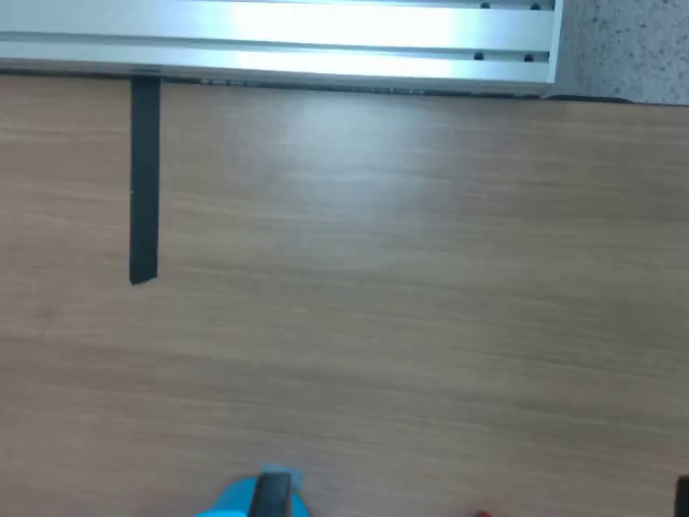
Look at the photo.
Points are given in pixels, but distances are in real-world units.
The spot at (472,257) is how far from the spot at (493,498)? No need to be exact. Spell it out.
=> One hundred eighty-one millimetres.
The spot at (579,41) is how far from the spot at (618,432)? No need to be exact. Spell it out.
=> Eight hundred thirty-seven millimetres.
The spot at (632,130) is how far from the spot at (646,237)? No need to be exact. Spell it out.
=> Seventy-three millimetres.
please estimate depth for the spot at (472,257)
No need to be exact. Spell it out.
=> Four hundred seventy-seven millimetres.
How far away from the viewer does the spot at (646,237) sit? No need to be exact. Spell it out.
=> Four hundred fifty-five millimetres.
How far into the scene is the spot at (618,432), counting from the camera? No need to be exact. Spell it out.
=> Four hundred seventy-four millimetres.
